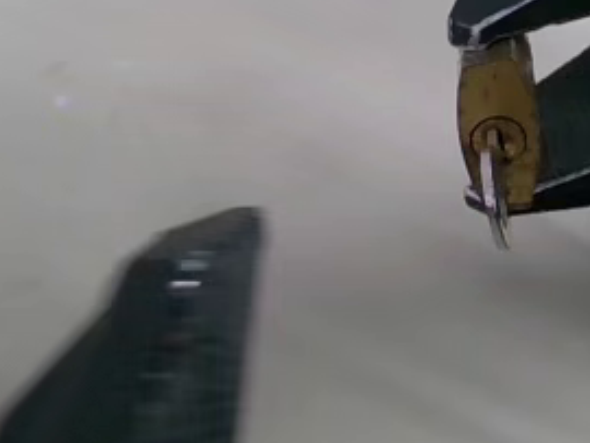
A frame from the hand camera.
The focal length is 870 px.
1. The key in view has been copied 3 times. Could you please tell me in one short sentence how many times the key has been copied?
The key has been copied 3 times.
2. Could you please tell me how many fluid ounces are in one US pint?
16 US fluid ounces
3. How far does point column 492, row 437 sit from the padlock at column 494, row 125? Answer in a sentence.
From the padlock at column 494, row 125 to point column 492, row 437 it is 14.5 cm.
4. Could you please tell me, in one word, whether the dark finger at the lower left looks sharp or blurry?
Blurry
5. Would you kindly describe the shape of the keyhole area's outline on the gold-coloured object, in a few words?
Round, like a circle
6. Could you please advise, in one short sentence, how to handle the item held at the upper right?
Please keep a firm grip on its body and avoid bending the key sticking out of it.
